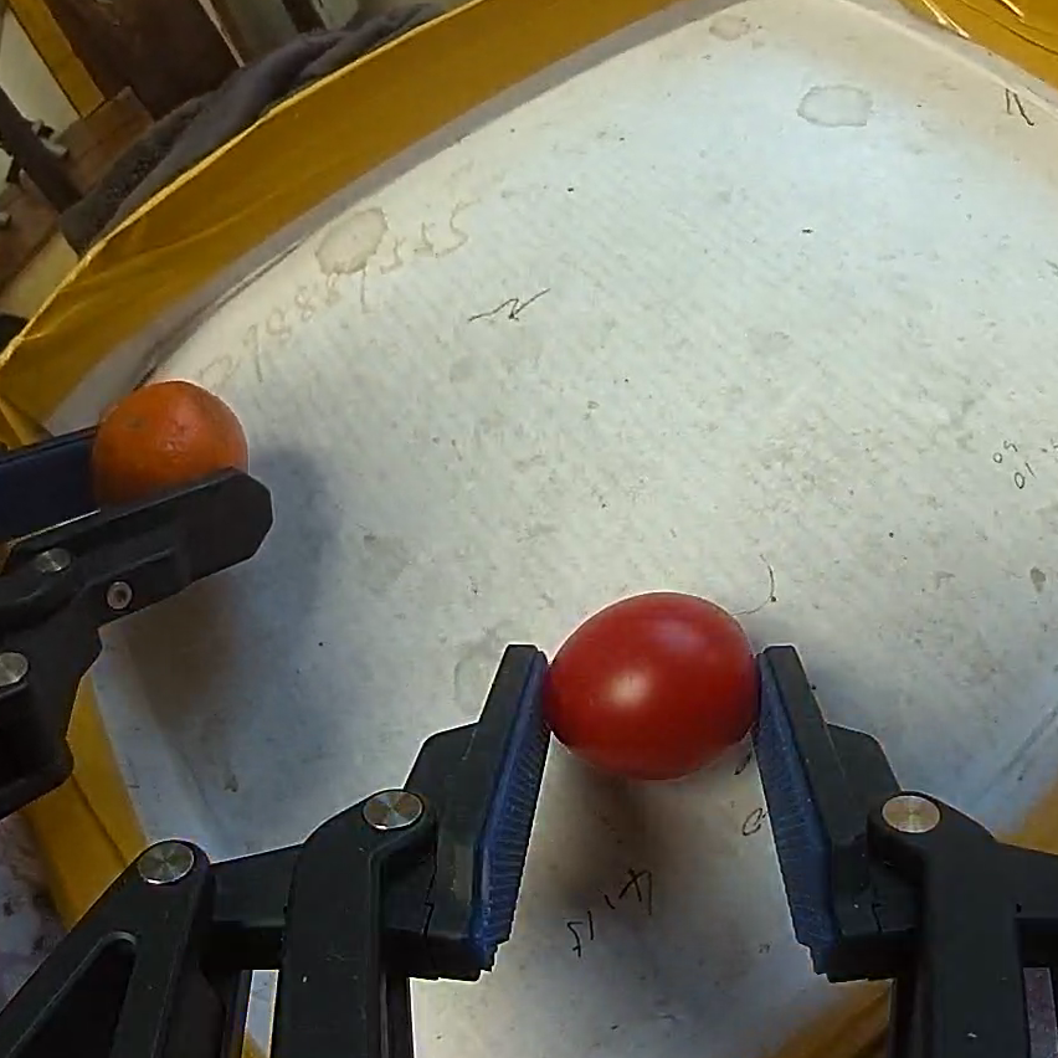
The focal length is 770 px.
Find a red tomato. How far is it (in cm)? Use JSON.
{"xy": [650, 692], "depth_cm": 10.3}
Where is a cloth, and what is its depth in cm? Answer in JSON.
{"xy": [201, 126], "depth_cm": 59.2}
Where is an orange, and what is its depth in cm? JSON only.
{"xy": [167, 434], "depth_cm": 12.6}
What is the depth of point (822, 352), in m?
0.162
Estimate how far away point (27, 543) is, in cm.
9.5
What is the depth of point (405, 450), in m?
0.163
